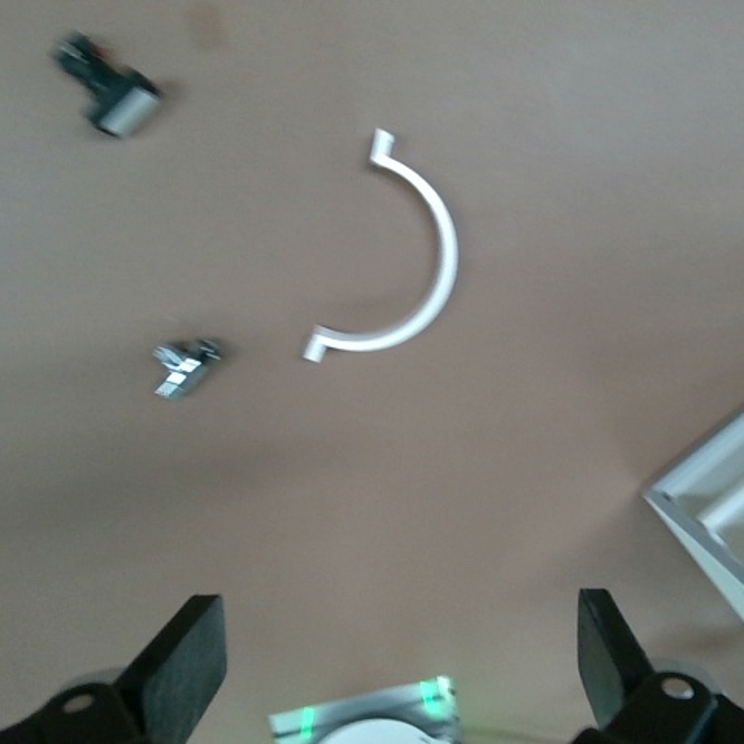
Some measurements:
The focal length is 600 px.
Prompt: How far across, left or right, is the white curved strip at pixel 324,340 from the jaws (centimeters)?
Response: left 8.8 cm

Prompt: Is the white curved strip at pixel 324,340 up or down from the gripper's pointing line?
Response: up

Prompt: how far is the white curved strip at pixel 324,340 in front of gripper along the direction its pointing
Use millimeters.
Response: about 346 mm

